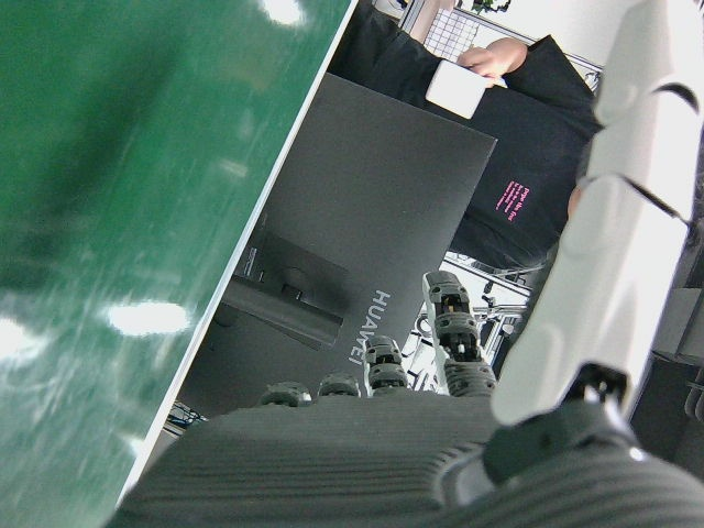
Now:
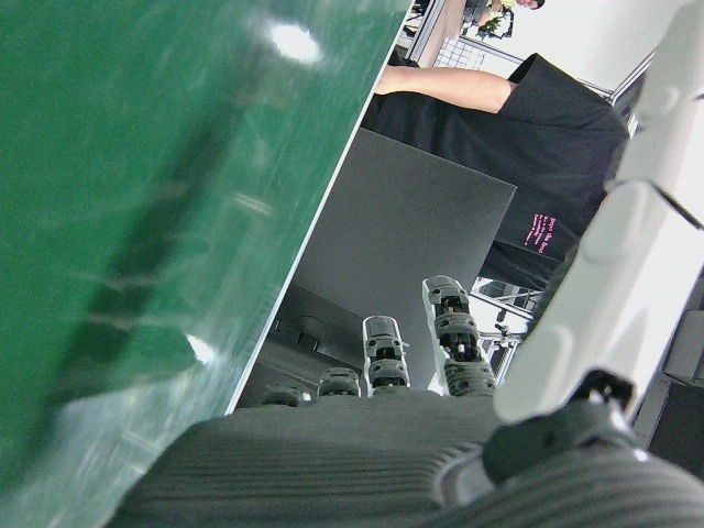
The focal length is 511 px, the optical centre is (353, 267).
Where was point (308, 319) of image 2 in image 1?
[291, 270]
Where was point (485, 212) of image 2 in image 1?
[464, 165]
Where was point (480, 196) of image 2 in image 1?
[459, 149]
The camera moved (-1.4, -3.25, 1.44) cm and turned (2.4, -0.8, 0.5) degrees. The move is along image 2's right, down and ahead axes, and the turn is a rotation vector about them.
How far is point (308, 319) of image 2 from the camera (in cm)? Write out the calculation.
Match in image 1: (291, 270)
Lens distortion: small
Without the rotation = (291, 270) rotated by (-2.4, 0.8, -0.5) degrees = (298, 292)
Parallax in y = 292 - 319 = -27 px
Pixels from centre = 292 - 267 = 25 px
Depth = (focal length * move down - pixels from centre * move ahead) / parallax = (511 * (-3.25) - 25 * 1.44) / (-27) = (-1660.75 - 36) / (-27) = -1696.75 / (-27) = 62.8 cm
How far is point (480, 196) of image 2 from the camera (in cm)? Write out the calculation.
Match in image 1: (459, 149)
Lens distortion: small
Without the rotation = (459, 149) rotated by (-2.4, 0.8, -0.5) degrees = (465, 170)
Parallax in y = 170 - 196 = -26 px
Pixels from centre = 170 - 267 = -97 px
Depth = (focal length * move down - pixels from centre * move ahead) / parallax = (511 * (-3.25) - (-97) * 1.44) / (-26) = (-1660.75 - (-139.68)) / (-26) = -1521.07 / (-26) = 58.5 cm
